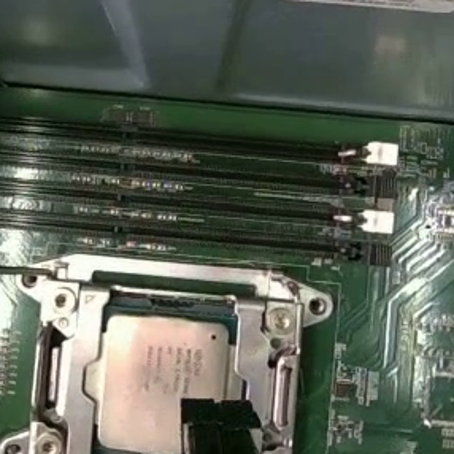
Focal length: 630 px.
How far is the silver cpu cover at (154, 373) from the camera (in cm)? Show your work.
Real span ≈ 8.2 cm
Edge pixels: (35, 363), (295, 386)
Apparent span = √((295 - 35)² + (386 - 363)²) = 261 px
Depth = focal length × real span / apparent span = 630 × 8.2 / 261 = 19.8 cm
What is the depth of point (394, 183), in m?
0.193
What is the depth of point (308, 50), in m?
0.140
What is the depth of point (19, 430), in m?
0.204
